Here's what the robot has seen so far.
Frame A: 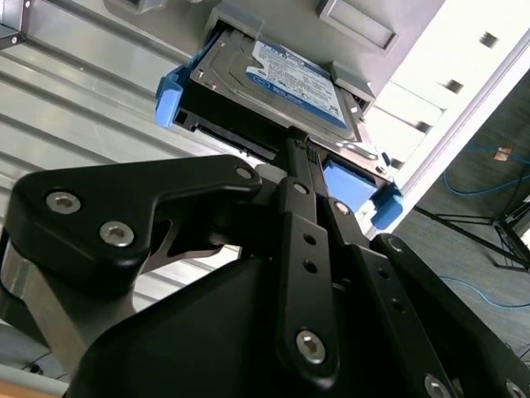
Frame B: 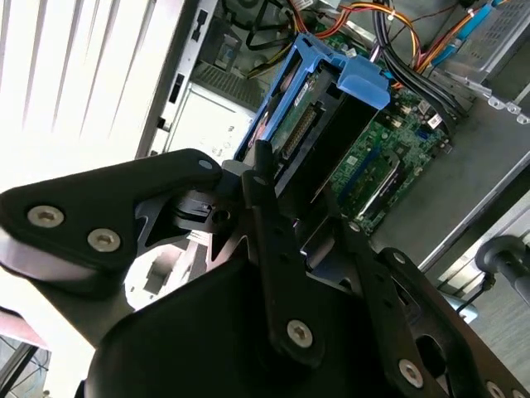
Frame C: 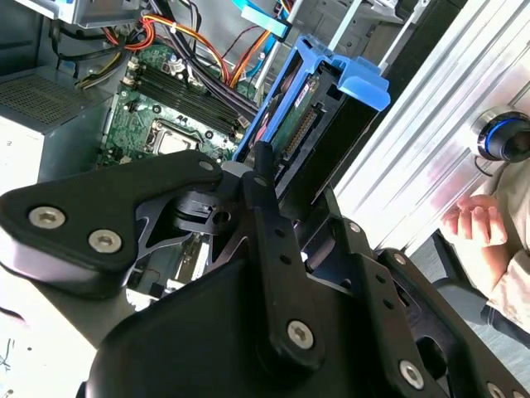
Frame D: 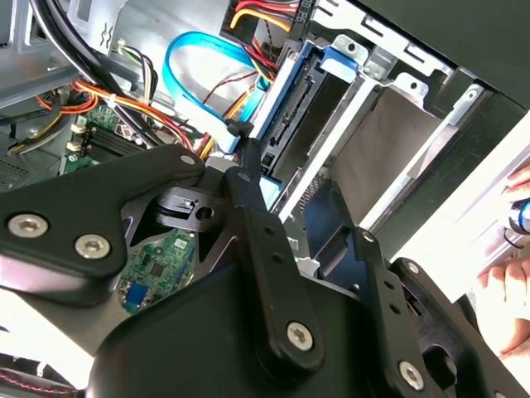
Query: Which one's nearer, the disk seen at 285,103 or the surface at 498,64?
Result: It's the surface at 498,64.
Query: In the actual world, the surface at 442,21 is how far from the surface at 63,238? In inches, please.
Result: 5.9 inches
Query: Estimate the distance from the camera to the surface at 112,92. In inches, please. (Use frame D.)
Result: Approximately 8.8 inches.
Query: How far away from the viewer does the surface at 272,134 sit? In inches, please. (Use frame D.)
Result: 7.0 inches.
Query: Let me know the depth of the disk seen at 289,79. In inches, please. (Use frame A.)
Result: Approximately 8.2 inches.
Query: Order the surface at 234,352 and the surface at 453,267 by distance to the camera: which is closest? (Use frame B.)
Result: The surface at 234,352 is the nearer one.
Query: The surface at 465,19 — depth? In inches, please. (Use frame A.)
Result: 10.6 inches from the camera.
